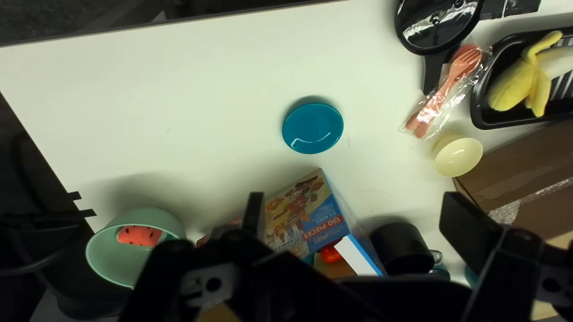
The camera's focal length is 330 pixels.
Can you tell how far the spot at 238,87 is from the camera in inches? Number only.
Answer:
19.3
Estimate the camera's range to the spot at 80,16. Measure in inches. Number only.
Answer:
43.0
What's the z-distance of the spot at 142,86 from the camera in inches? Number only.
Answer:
18.6
